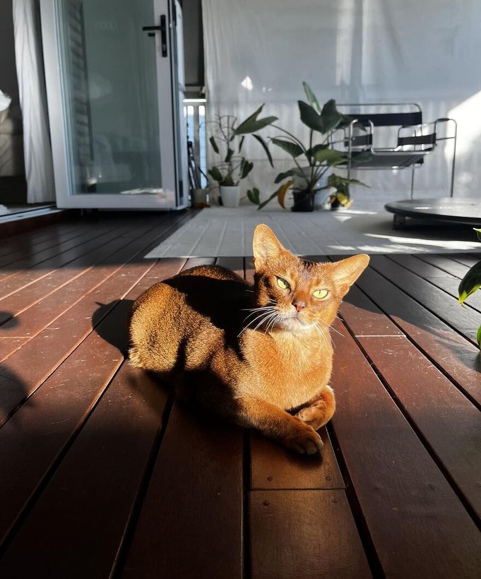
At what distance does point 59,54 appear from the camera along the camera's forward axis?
448 centimetres

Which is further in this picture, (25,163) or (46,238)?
(25,163)

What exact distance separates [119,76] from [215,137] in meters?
2.29

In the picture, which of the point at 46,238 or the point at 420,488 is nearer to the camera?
the point at 420,488

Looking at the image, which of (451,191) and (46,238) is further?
(451,191)

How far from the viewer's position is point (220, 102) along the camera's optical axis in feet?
22.1

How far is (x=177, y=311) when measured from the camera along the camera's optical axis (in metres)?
1.20

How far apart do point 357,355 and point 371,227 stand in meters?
2.65

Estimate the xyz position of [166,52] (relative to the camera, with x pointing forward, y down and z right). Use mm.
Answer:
(4461, -2144, -671)

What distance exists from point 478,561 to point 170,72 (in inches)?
184

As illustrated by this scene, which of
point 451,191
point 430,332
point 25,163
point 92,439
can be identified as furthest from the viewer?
point 451,191

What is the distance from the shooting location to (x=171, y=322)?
1193 mm

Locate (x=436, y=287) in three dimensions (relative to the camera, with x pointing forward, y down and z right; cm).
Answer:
(205, -1, 82)

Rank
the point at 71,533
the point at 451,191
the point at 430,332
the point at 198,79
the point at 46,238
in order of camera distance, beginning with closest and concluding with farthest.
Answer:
the point at 71,533 < the point at 430,332 < the point at 46,238 < the point at 451,191 < the point at 198,79

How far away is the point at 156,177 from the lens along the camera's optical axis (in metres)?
4.91

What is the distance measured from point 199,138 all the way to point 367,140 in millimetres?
2768

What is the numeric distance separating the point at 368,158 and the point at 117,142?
2.54 m

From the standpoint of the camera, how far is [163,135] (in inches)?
183

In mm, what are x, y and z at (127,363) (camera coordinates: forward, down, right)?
(1291, 193, -296)

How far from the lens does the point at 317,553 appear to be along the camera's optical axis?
25.4 inches

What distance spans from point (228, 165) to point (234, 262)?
455 cm

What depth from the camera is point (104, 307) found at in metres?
1.78

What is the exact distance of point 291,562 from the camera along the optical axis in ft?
2.06
